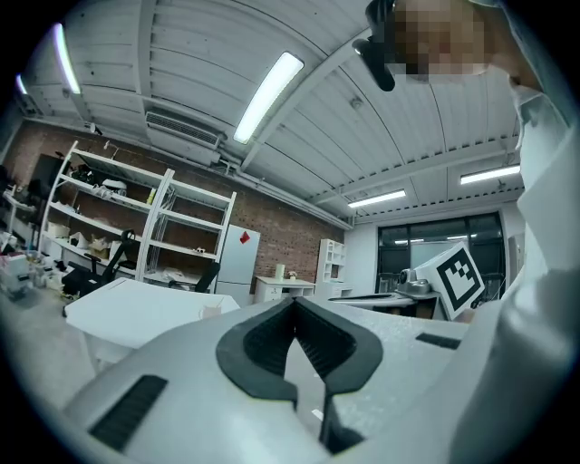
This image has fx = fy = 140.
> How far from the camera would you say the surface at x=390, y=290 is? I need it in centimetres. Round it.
Maybe 333 cm.
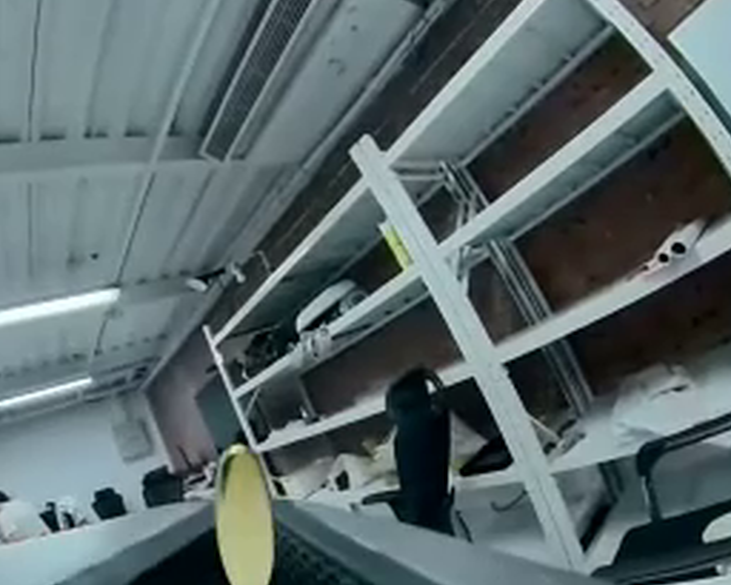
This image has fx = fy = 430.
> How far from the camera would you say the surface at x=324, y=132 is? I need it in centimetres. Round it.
Maybe 255 cm.
